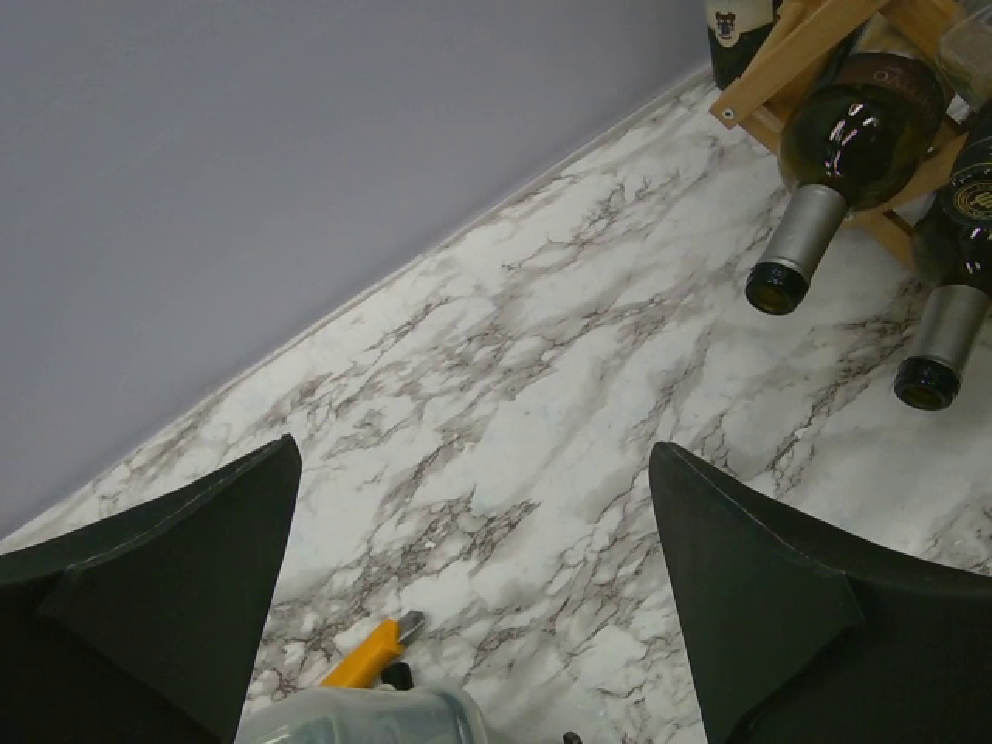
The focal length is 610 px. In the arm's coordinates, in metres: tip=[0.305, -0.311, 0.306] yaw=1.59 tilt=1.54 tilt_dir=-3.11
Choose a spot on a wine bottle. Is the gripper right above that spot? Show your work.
Wine bottle: at (856, 140)
Spot straight below the gripper: (651, 687)
Gap right in the image: about 0.168 m
Gap up in the image: about 0.216 m
Image right, in the arm's axes = (cos(yaw), sin(yaw)) = (cos(1.59), sin(1.59)) = (-0.019, 1.000)
Image up, in the arm's axes = (-sin(yaw), cos(yaw)) = (-1.000, -0.019)
Move = gap right * image right + gap up * image up = 0.168 * (-0.019, 1.000) + 0.216 * (-1.000, -0.019) = (-0.219, 0.164) m
Target = tip + move = (0.305, -0.311) + (-0.219, 0.164) = (0.086, -0.147) m
Length of the move = sqrt((-0.219)^2 + 0.164^2) = 0.274 m
Lined up (within 0.02 m)? 0.274 >= 0.02, so no
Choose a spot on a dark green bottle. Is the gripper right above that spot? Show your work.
Dark green bottle: at (952, 241)
Spot straight below the gripper: (651, 687)
Gap right in the image: about 0.221 m
Gap up in the image: about 0.200 m
Image right, in the arm's axes = (cos(yaw), sin(yaw)) = (cos(1.59), sin(1.59)) = (-0.019, 1.000)
Image up, in the arm's axes = (-sin(yaw), cos(yaw)) = (-1.000, -0.019)
Move = gap right * image right + gap up * image up = 0.221 * (-0.019, 1.000) + 0.200 * (-1.000, -0.019) = (-0.204, 0.217) m
Target = tip + move = (0.305, -0.311) + (-0.204, 0.217) = (0.101, -0.094) m
Length of the move = sqrt((-0.204)^2 + 0.217^2) = 0.298 m
Lined up (within 0.02 m)? 0.298 >= 0.02, so no
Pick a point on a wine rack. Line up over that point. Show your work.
Wine rack: at (760, 101)
Spot straight below the gripper: (651, 687)
Gap right in the image: about 0.136 m
Gap up in the image: about 0.281 m
Image right, in the arm's axes = (cos(yaw), sin(yaw)) = (cos(1.59), sin(1.59)) = (-0.019, 1.000)
Image up, in the arm's axes = (-sin(yaw), cos(yaw)) = (-1.000, -0.019)
Move = gap right * image right + gap up * image up = 0.136 * (-0.019, 1.000) + 0.281 * (-1.000, -0.019) = (-0.284, 0.131) m
Target = tip + move = (0.305, -0.311) + (-0.284, 0.131) = (0.021, -0.180) m
Length of the move = sqrt((-0.284)^2 + 0.131^2) = 0.313 m
Lined up to begin with (within 0.02 m)? 0.313 >= 0.02, so no
